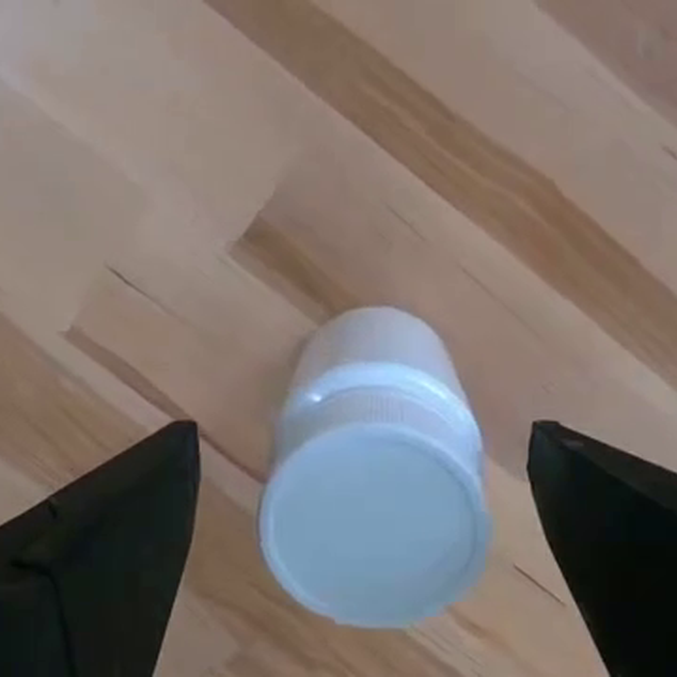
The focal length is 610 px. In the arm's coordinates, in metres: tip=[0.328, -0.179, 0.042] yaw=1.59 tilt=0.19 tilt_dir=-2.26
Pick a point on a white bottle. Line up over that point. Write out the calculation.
White bottle: at (373, 516)
Spot straight below the gripper: (374, 443)
Offset right in the image ≈ 0.001 m
Offset up in the image ≈ -0.004 m
Image right, in the arm's axes = (cos(yaw), sin(yaw)) = (cos(1.59), sin(1.59)) = (-0.019, 1.000)
Image up, in the arm's axes = (-sin(yaw), cos(yaw)) = (-1.000, -0.019)
Move = offset right · image right + offset up · image up = 0.001 · (-0.019, 1.000) + (-0.004) · (-1.000, -0.019) = (0.004, 0.001) m
Goal = tip + move = (0.328, -0.179) + (0.004, 0.001) = (0.332, -0.178) m
Length of the move = √(0.004² + 0.001²) = 0.004 m
Lined up to begin with (within 0.02 m)? 0.004 < 0.02, so yes
